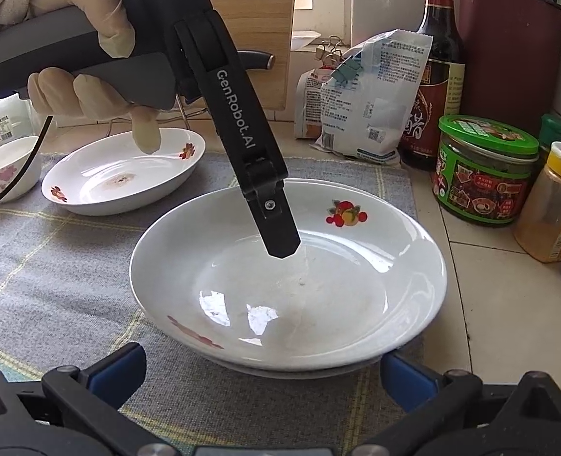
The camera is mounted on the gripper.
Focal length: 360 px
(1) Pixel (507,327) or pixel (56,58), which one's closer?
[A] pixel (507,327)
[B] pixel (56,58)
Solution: [B]
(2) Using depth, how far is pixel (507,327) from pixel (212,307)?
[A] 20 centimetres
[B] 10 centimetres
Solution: [A]
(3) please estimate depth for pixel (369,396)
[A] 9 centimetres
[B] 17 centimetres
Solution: [B]
